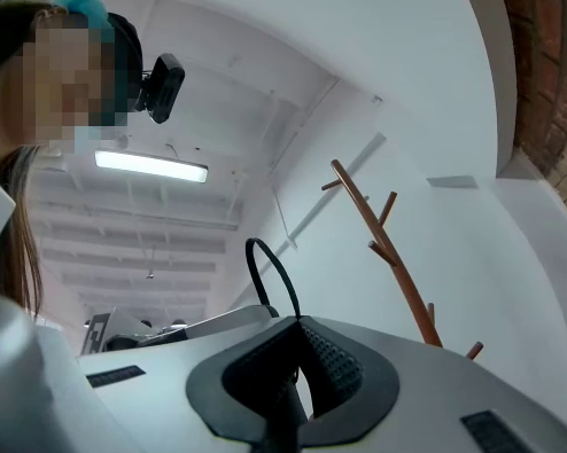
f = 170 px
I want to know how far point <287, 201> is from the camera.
5.9 feet
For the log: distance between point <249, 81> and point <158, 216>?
8.2 feet
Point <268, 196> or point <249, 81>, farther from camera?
point <268, 196>
